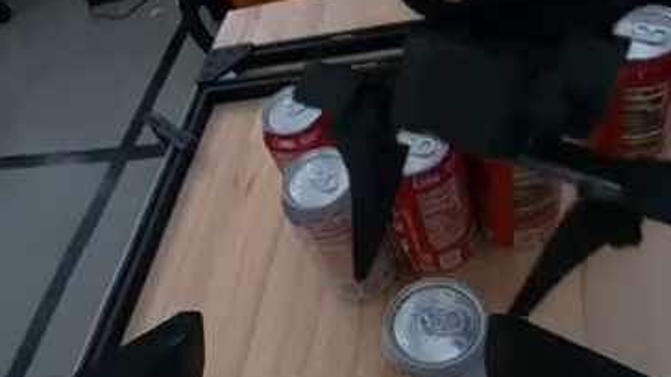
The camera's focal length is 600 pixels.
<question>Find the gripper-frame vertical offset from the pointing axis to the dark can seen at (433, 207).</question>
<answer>Down 2.6 inches.</answer>
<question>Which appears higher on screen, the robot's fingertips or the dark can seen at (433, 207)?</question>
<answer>The dark can seen at (433, 207).</answer>
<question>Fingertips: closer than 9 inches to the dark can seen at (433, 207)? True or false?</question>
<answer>False.</answer>
